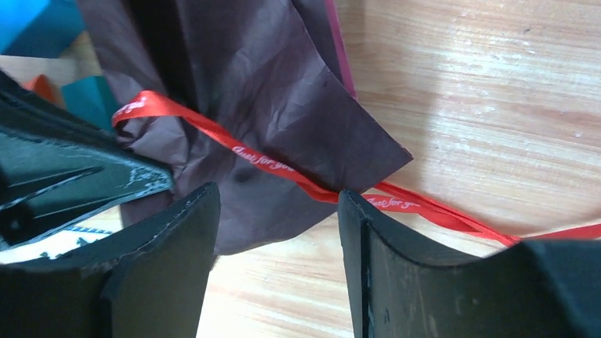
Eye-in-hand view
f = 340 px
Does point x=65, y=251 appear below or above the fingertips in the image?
below
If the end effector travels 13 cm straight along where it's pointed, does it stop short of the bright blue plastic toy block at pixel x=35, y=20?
no
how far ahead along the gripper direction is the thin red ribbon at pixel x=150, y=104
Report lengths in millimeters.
16 mm
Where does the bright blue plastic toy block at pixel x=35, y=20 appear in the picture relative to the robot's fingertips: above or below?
above
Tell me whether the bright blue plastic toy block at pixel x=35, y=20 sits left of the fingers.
yes
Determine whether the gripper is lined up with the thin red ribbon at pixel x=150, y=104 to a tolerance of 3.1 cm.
no
